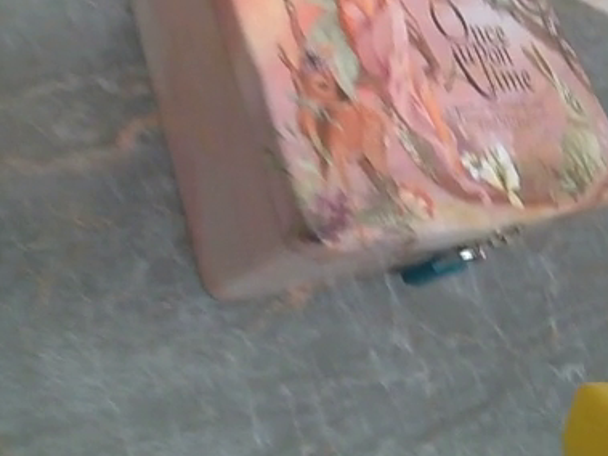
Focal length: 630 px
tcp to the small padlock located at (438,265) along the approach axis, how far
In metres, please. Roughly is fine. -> 0.19 m
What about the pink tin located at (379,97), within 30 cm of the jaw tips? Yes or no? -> Yes
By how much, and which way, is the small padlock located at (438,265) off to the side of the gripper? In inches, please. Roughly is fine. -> 4 in to the right
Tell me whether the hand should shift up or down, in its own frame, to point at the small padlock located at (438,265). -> Down
